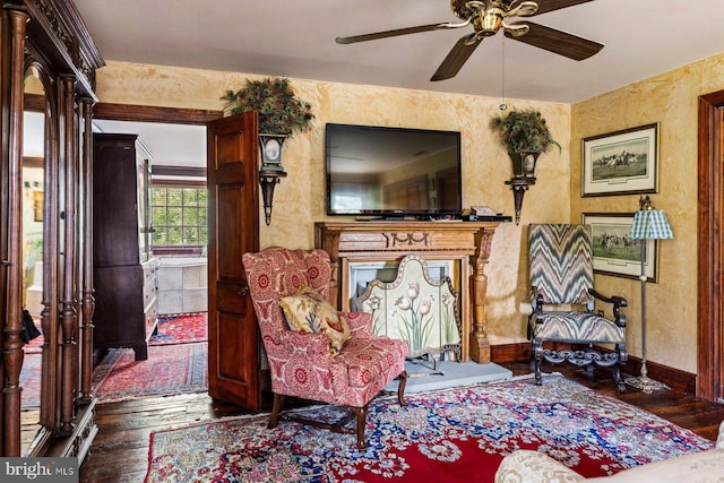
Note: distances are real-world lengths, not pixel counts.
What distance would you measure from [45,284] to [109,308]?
2.43m

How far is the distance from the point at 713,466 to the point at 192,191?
8509 mm

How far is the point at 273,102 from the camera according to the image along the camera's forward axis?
364cm

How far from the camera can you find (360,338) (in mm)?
3225

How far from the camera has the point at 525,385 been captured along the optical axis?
3.75m

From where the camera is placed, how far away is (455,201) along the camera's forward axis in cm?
427

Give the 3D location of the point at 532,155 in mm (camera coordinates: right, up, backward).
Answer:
(1602, 809, -4348)

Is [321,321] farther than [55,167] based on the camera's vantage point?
Yes

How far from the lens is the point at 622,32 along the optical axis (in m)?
2.94

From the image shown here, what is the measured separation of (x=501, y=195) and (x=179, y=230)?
5911mm

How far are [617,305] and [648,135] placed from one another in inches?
58.2

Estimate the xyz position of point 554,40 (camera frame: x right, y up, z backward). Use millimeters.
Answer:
(910, 950, -2180)

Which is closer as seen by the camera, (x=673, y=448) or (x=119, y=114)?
(x=673, y=448)

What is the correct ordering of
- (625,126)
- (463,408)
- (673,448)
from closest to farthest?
(673,448) → (463,408) → (625,126)

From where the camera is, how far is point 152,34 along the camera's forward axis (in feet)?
9.73

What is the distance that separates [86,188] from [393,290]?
2.34 meters

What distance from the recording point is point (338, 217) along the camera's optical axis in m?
4.01

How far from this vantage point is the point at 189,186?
832cm

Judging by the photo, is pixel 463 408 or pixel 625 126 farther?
pixel 625 126

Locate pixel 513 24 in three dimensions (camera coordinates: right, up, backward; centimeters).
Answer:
(66, 95, -202)

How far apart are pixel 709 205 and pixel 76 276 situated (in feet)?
14.2

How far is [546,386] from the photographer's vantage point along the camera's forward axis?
371cm

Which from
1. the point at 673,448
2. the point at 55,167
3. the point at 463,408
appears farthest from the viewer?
the point at 463,408
